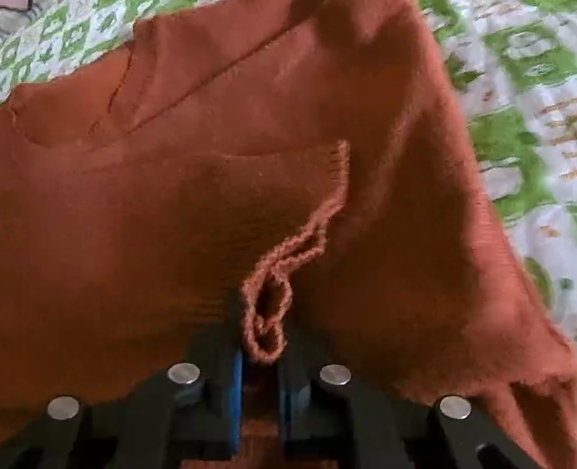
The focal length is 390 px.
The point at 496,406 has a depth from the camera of 8.2 centimeters.
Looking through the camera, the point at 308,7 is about 18.7 centimeters away.
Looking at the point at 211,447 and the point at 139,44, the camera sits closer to the point at 211,447.
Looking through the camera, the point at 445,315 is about 9.4 centimeters away.
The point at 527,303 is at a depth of 8.9 centimeters.
